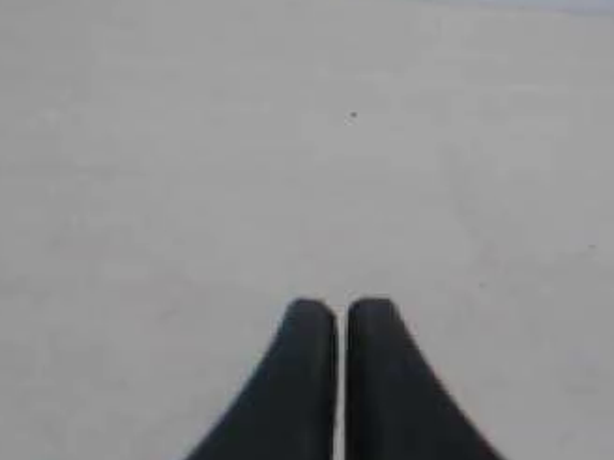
[INFO] the point at (525, 348) z distance from camera: 37.9 centimetres
[INFO] the point at (197, 318) z distance from camera: 38.1 centimetres
[INFO] the point at (543, 303) z distance from camera: 40.1 centimetres
